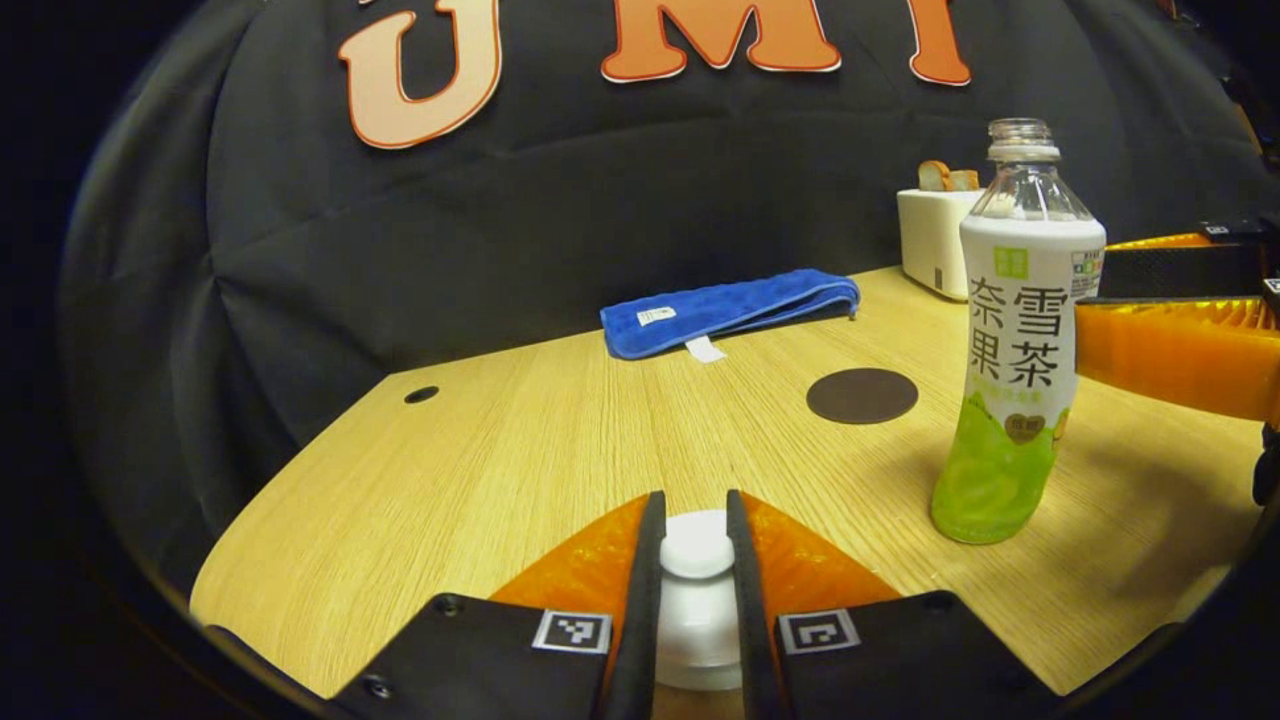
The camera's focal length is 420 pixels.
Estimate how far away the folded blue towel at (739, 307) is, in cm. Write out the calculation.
Physical span ≈ 36.1 cm
Edge pixels: (605, 336), (855, 284)
Span in the image = √((855 - 605)² + (336 - 284)²) = 255 px
Distance = focal length × physical span / span in the image = 420 × 36.1 / 255 = 59.5 cm
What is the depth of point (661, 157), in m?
0.57
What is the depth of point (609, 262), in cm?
64.0
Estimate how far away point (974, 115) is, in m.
0.56
